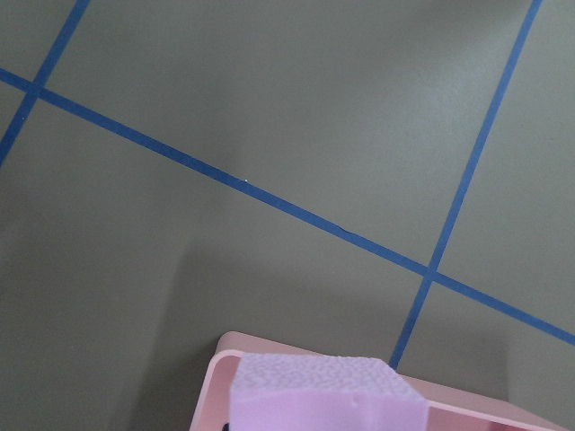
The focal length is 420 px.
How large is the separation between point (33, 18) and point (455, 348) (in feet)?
1.634

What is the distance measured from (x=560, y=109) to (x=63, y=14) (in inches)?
19.63

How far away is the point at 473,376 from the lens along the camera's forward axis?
418mm

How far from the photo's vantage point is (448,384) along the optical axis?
415mm

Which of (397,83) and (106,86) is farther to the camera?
(397,83)

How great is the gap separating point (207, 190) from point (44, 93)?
0.163m

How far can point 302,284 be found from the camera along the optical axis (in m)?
0.394

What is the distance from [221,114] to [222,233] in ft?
0.360

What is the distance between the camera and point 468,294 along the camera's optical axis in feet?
1.380

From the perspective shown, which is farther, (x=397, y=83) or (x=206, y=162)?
(x=397, y=83)

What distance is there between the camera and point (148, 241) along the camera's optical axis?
37.3 centimetres

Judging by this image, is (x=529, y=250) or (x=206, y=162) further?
(x=529, y=250)

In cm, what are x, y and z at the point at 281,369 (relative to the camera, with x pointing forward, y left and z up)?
(14.6, 0.2, -5.3)

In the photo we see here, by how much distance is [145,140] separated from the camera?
1.230 ft

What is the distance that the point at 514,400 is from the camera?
0.425 meters

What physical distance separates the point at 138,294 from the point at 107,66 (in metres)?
0.205

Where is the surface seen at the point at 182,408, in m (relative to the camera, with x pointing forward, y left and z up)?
(0.371, 0.093, -0.170)

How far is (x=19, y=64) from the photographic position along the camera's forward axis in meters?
0.360

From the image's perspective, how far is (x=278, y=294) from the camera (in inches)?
15.33

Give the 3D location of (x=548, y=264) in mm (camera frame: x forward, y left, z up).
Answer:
(435, -273, -49)

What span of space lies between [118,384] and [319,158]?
0.273 meters
